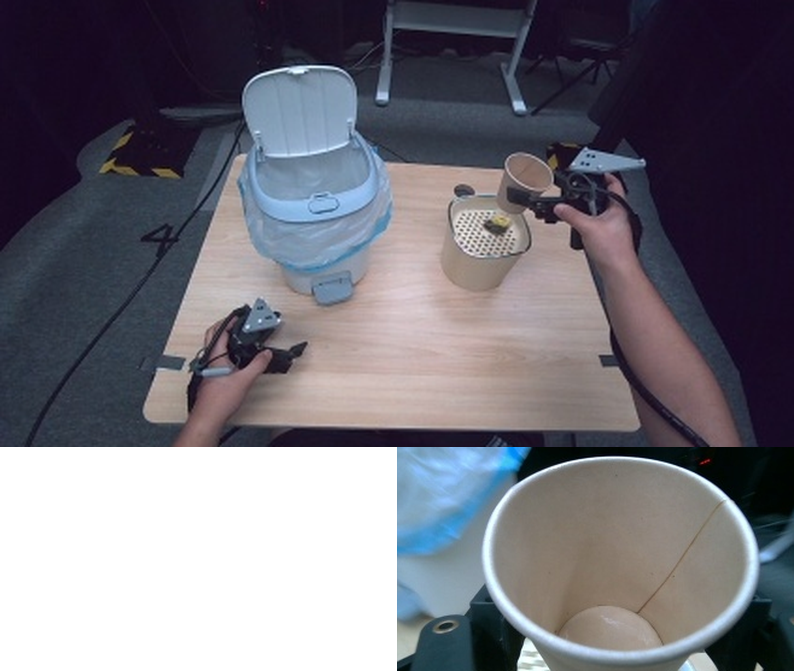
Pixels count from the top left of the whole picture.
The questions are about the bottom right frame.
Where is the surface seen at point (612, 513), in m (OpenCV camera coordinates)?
(0.007, -0.020, 0.113)

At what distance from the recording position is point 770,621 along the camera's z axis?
72 millimetres

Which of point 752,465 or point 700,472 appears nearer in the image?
point 752,465

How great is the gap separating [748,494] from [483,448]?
1.627m

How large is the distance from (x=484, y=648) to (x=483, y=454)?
237mm

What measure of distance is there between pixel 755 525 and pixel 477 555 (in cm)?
192.4

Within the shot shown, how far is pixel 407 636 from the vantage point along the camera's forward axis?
0.335 metres

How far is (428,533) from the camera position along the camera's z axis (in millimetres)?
250

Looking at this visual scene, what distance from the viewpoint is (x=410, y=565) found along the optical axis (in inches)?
11.27

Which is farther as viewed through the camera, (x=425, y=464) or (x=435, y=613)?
(x=435, y=613)

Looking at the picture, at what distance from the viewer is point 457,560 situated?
0.304 m

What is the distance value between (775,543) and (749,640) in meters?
1.870

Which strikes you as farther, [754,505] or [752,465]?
[754,505]

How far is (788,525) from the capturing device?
1654 millimetres

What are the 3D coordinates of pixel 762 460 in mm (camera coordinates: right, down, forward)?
(875, -518, 1400)

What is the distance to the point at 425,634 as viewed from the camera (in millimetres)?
61

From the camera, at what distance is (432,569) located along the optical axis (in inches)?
11.59

